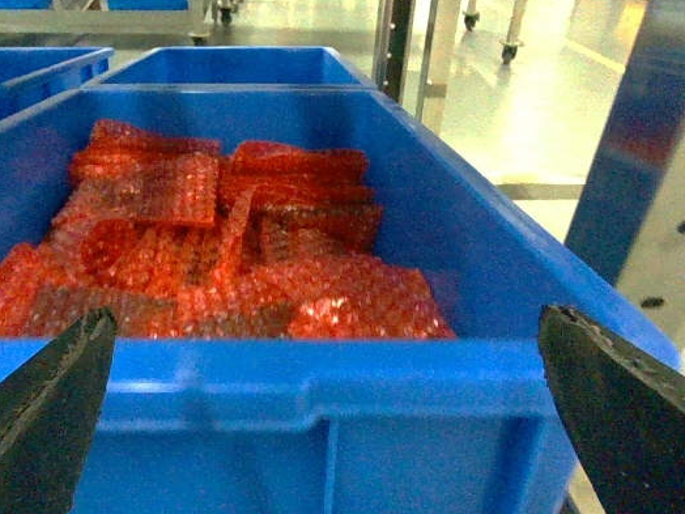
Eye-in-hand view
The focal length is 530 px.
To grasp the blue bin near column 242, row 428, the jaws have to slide left.
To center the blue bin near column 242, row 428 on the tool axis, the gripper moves 1.8 cm left and 5.5 cm down.
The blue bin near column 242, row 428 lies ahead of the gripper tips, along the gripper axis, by 2.0 cm.
